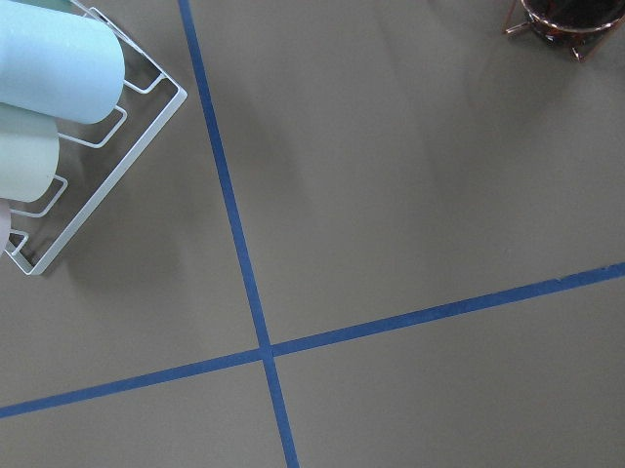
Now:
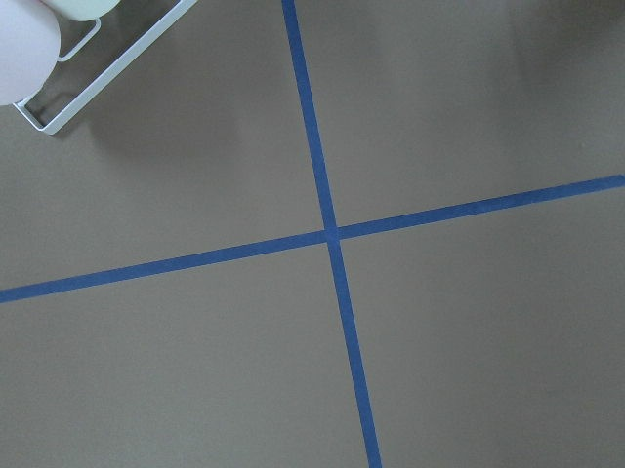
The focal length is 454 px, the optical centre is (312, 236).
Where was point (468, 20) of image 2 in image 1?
[379, 139]
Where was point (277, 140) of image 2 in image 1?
[214, 267]
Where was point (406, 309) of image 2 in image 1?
[340, 425]
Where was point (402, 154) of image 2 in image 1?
[326, 272]
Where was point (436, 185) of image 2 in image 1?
[360, 301]
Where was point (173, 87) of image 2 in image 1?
[128, 226]
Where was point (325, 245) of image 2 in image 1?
[261, 362]
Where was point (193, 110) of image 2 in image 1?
[144, 245]
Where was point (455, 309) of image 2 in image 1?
[389, 425]
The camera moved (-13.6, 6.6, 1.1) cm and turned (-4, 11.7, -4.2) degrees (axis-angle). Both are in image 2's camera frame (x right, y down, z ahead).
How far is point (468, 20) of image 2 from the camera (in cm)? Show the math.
In image 1: (379, 139)
Lens distortion: small
Without the rotation = (379, 139) rotated by (4, -11.7, 4.2) degrees = (294, 108)
Shift in x = 294 - 468 = -174 px
Pixels from centre = 294 - 312 = -18 px
Depth = (focal length * move right - pixels from centre * move ahead) / shift = (454 * (-13.6) - (-18) * 1.1) / (-174) = (-6174.4 - (-19.8)) / (-174) = -6154.6 / (-174) = 35.4 cm
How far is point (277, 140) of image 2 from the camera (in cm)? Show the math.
In image 1: (214, 267)
Lens distortion: small
Without the rotation = (214, 267) rotated by (4, -11.7, 4.2) degrees = (110, 225)
Shift in x = 110 - 277 = -167 px
Pixels from centre = 110 - 312 = -202 px
Depth = (focal length * move right - pixels from centre * move ahead) / shift = (454 * (-13.6) - (-202) * 1.1) / (-167) = (-6174.4 - (-222.2)) / (-167) = -5952.2 / (-167) = 35.6 cm
